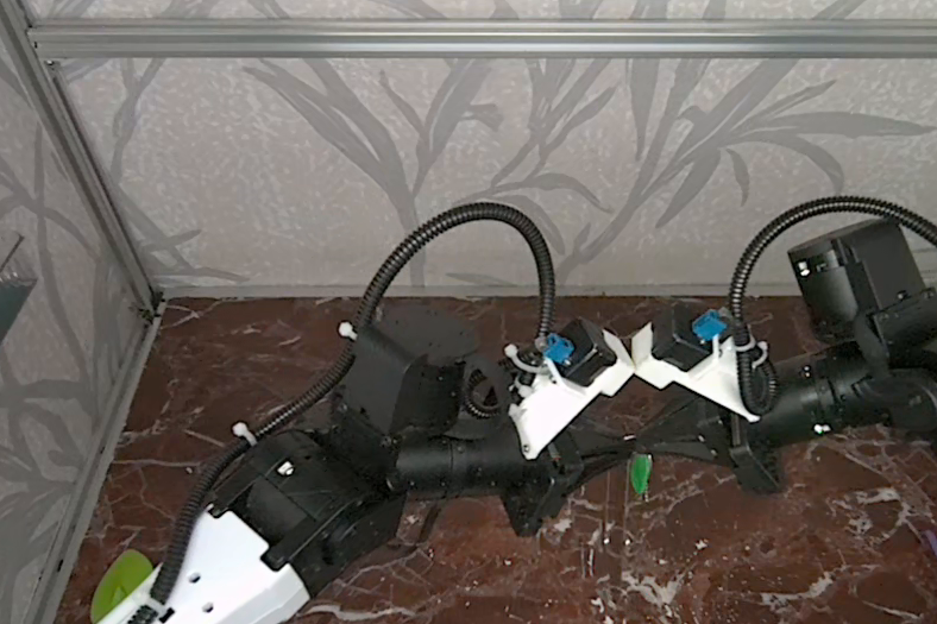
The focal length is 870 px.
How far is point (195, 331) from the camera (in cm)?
120.7
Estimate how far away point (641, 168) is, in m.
1.129
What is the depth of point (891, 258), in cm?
52.7
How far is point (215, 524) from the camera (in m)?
0.471
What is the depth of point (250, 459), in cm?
49.4
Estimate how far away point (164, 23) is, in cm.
95.7
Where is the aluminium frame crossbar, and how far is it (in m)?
(56, 38), 0.950 m
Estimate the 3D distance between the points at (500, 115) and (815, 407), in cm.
63.7
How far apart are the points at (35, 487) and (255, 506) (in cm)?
69.1
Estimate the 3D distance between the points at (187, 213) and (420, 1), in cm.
44.4
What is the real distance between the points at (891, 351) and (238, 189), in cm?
88.9
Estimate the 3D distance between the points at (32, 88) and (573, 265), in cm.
69.6
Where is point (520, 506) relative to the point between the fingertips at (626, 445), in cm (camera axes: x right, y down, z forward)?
-7.8, 3.6, -6.0
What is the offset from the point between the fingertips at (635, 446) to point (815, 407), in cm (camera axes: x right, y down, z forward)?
10.5, -3.3, -9.0
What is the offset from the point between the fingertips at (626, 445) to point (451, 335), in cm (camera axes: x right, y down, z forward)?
-11.8, -7.6, -13.4
